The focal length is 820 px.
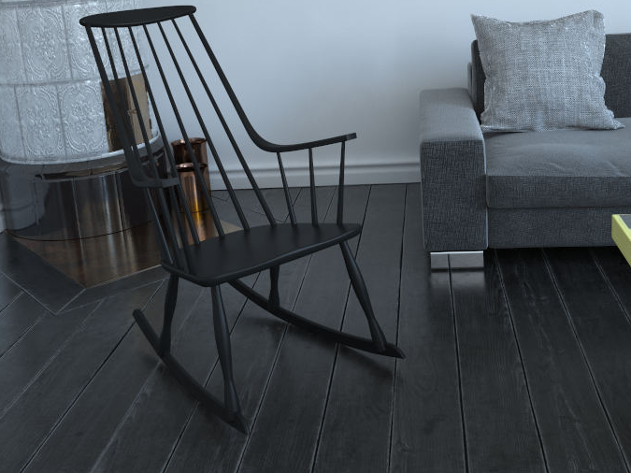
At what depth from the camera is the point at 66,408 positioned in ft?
7.51

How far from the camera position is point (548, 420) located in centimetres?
205

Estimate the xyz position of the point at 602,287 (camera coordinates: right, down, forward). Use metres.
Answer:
(0.95, 0.17, 2.73)

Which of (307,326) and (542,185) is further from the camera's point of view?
(542,185)

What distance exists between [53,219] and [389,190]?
153 cm

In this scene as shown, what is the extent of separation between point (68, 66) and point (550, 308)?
2135 mm

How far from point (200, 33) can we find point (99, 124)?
1098 mm

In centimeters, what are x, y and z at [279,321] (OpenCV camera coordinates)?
(-11, 27, 268)

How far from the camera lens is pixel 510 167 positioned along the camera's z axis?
2817 mm

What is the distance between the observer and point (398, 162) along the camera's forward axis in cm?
400

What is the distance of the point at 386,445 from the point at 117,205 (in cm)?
201

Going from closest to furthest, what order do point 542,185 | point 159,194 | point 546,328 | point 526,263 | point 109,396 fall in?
point 159,194 → point 109,396 → point 546,328 → point 542,185 → point 526,263

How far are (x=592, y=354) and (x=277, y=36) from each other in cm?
223

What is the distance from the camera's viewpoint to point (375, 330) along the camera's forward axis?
2343 millimetres

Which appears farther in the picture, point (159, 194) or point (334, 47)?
point (334, 47)

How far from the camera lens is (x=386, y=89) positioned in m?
3.90

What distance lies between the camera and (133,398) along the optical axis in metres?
2.31

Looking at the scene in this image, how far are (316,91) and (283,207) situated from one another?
61cm

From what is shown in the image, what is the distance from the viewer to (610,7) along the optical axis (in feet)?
12.0

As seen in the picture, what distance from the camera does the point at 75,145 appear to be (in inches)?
137

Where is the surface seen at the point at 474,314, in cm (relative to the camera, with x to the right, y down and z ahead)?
(50, 24, 262)

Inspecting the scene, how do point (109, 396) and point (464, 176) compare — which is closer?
point (109, 396)

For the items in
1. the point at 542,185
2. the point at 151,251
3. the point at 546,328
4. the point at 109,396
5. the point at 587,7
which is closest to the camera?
the point at 109,396
